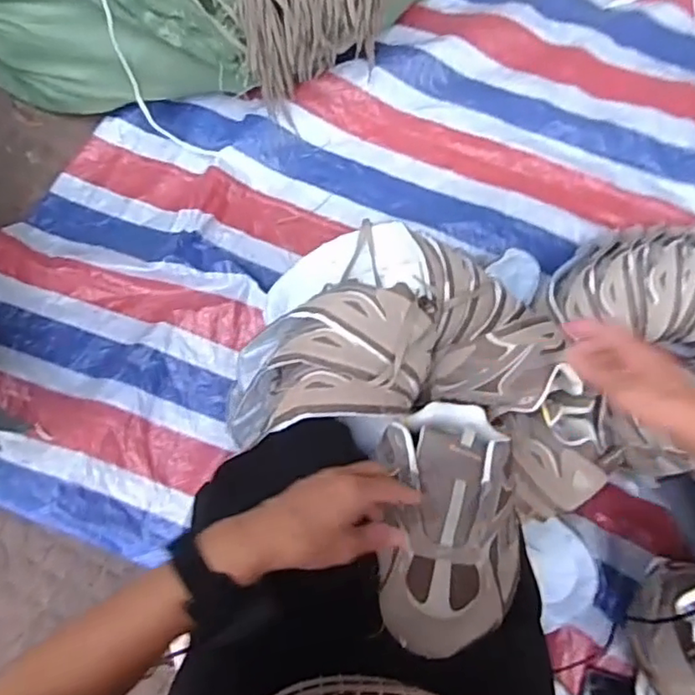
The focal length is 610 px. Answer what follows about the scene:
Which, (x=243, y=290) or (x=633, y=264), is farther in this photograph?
(x=243, y=290)

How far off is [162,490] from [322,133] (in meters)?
0.651

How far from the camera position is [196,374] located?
949 millimetres

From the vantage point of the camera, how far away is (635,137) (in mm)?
1032

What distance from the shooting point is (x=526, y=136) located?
3.469 ft

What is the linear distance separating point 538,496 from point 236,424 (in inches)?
13.58

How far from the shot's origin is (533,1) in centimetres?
109.3

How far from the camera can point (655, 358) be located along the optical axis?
496 millimetres

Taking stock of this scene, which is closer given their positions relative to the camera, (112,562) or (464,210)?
(112,562)

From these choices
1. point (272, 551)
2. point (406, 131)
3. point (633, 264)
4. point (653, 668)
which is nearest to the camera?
point (272, 551)

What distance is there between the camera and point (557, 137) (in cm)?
105.3

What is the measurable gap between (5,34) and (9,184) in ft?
0.832

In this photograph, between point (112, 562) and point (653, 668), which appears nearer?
point (653, 668)

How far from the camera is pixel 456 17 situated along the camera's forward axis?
1.086 meters

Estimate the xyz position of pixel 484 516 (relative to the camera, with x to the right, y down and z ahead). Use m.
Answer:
(0.125, 0.154, 0.552)

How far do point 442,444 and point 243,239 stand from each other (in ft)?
1.870

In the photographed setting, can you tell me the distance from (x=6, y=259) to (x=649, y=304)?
3.188ft

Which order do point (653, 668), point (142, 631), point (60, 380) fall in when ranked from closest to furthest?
1. point (142, 631)
2. point (653, 668)
3. point (60, 380)

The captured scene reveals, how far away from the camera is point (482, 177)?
105.9 centimetres

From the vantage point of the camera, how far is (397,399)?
0.604 metres

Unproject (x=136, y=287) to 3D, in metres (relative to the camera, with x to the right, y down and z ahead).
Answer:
(-0.342, -0.097, 0.979)

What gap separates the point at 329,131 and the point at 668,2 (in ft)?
2.180

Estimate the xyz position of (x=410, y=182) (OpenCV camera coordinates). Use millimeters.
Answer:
(108, -280, 1032)
